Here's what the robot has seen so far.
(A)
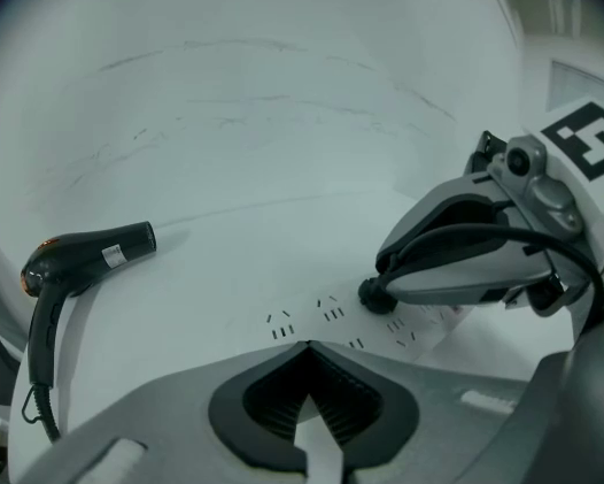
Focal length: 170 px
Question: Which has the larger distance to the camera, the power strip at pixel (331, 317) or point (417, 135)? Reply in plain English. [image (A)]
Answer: Between the power strip at pixel (331, 317) and point (417, 135), the greater distance from the camera belongs to point (417, 135).

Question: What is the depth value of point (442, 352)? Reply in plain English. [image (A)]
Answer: In camera coordinates, point (442, 352) has a depth of 11.0cm.

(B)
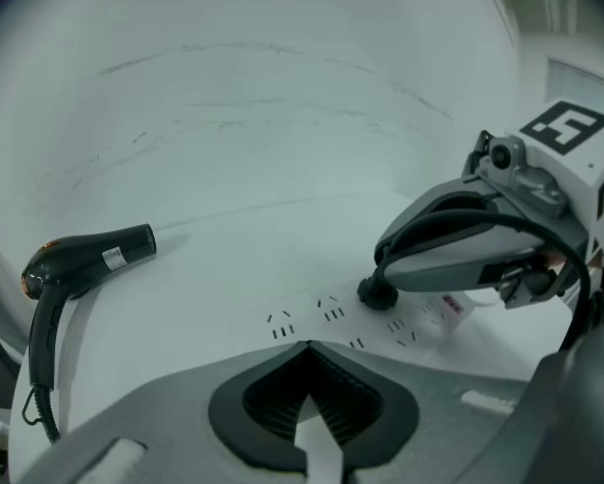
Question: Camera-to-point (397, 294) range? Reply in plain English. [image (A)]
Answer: Point (397, 294) has a depth from the camera of 9.7cm.

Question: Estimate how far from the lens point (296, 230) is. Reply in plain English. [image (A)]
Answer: Point (296, 230) lies at roughly 28.1cm from the camera.

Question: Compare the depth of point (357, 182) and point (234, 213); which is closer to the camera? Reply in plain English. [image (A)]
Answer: Looking at point (357, 182) and point (234, 213), what sits nearer the lens is point (234, 213).

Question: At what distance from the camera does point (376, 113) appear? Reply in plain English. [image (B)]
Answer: From the look of it, point (376, 113) is 36.6cm from the camera.

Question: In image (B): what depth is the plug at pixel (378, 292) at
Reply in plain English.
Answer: Measured from the camera, the plug at pixel (378, 292) is 12.7cm away.

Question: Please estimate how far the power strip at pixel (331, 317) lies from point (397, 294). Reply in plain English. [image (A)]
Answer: distance from the power strip at pixel (331, 317) to point (397, 294) is roughly 5.7cm

